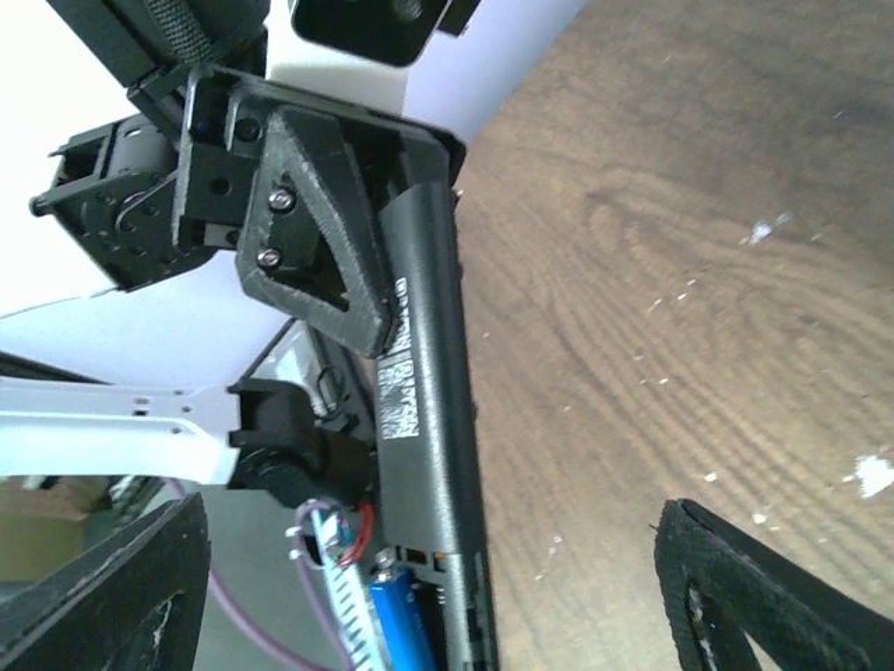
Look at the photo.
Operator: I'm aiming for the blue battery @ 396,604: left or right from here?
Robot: Left, as far as I can tell.
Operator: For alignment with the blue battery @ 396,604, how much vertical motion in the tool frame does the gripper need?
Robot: 4.1 centimetres down.
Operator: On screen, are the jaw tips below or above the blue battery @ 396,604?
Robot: In the photo, the jaw tips are above the blue battery @ 396,604.
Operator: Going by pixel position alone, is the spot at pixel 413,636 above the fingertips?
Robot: No.
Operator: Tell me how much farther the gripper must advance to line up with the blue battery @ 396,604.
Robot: Looks like 1.8 centimetres.
